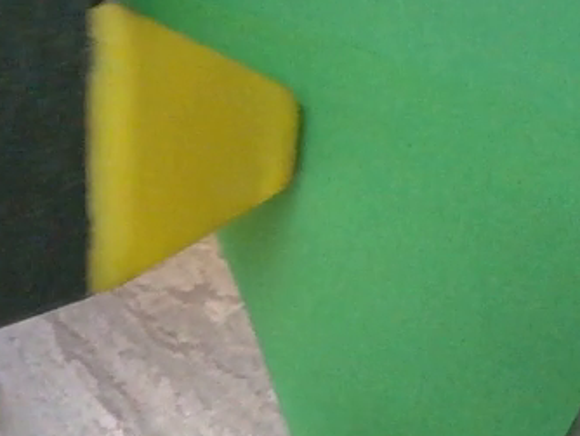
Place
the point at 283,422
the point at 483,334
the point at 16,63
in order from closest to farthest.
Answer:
1. the point at 16,63
2. the point at 483,334
3. the point at 283,422

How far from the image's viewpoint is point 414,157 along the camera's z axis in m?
0.098

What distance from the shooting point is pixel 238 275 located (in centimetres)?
12.0

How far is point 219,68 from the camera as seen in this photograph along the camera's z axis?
0.089 metres

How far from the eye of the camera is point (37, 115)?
76 millimetres

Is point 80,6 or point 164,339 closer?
point 80,6

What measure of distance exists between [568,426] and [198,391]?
0.224ft

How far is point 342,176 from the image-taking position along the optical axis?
0.105 meters

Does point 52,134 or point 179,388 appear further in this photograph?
point 179,388

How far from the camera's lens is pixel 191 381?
0.132 metres

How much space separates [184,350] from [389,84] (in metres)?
0.065

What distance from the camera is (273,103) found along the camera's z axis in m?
0.100

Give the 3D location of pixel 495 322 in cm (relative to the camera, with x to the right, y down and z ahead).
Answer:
(2.8, 1.4, 9.4)

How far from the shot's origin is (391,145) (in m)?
0.100

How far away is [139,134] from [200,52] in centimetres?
1.4

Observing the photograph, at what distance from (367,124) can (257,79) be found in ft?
0.058

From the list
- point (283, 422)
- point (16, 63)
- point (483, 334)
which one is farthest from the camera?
point (283, 422)

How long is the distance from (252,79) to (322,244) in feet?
0.095

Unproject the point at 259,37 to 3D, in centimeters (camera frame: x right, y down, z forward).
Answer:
(-0.5, -2.9, 11.1)

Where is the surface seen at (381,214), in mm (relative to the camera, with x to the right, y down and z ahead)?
(13, 0, 102)

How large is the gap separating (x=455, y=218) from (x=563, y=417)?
2.9 cm

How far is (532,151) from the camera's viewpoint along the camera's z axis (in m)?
0.089

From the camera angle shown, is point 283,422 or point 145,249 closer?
point 145,249
